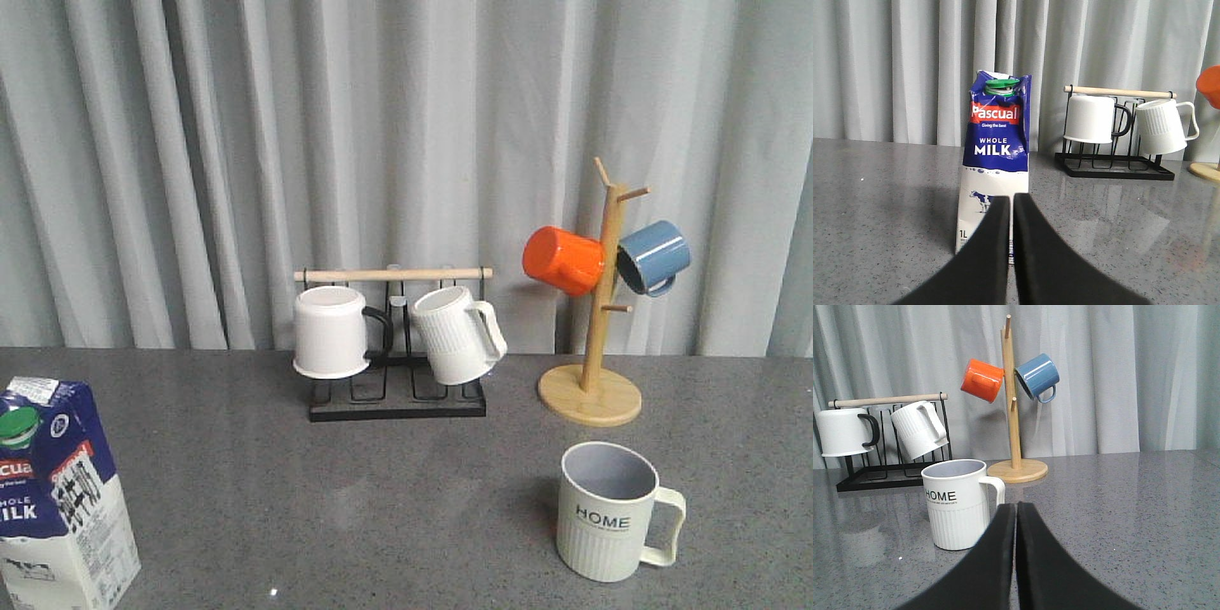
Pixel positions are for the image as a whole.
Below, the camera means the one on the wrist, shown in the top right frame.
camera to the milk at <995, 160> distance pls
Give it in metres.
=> 0.309 m
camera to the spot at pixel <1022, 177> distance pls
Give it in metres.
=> 0.315 m
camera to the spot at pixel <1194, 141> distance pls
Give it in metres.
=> 0.816 m
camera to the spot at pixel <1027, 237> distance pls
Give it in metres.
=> 0.084 m
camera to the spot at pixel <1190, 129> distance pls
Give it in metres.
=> 0.647 m
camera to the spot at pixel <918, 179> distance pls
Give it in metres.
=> 0.550 m
